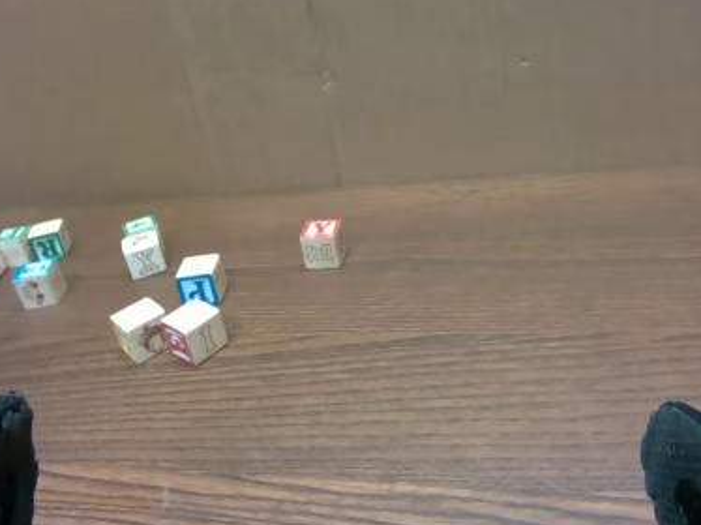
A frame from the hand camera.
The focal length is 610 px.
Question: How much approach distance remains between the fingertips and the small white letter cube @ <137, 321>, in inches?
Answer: The small white letter cube @ <137, 321> is 11.1 inches ahead.

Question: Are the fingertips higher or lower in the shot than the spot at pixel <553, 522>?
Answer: In the shot, the fingertips appear higher than the spot at pixel <553, 522>.

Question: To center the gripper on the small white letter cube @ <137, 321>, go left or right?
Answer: Hmm, left.

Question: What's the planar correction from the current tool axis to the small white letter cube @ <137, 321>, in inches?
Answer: To center the small white letter cube @ <137, 321> on the tool axis, the gripper moves 6.1 inches left and 7.0 inches down.

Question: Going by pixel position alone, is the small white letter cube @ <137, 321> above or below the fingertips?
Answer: In the picture, the small white letter cube @ <137, 321> is above the fingertips.

